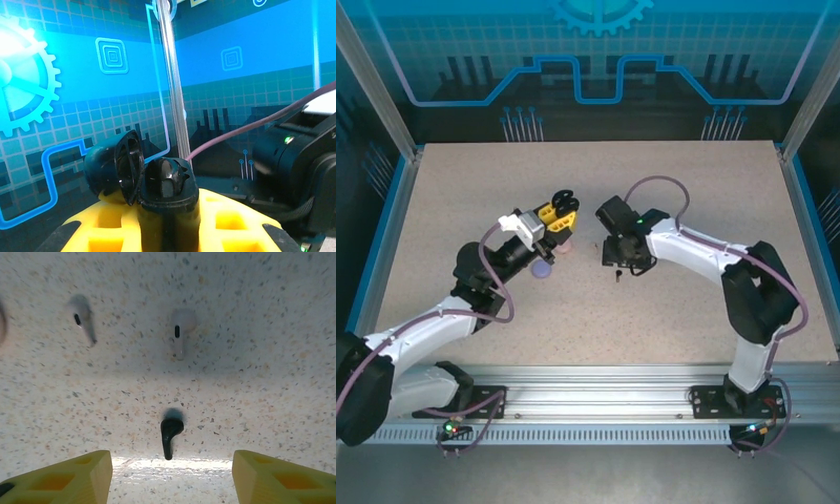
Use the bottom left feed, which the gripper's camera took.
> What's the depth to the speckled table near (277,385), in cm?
Around 14.3 centimetres
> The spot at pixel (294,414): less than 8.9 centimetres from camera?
No
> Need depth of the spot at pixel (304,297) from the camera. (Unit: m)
Around 0.135 metres
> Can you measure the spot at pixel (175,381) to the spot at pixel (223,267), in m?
Around 0.081 metres
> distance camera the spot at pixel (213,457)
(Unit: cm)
Around 15.5 centimetres
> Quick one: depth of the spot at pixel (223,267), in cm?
Around 13.9 centimetres
